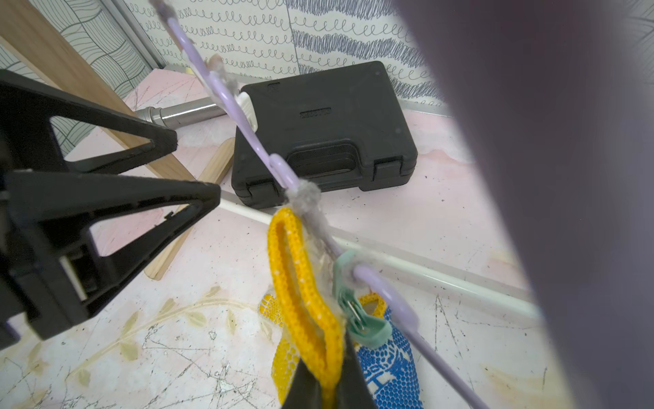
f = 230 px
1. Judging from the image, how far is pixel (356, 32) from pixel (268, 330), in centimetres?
41 centimetres
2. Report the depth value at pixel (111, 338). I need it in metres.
0.27 metres
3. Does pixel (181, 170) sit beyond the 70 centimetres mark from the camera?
no
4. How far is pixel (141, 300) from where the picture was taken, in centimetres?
29 centimetres
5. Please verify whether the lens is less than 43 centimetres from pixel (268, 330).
yes
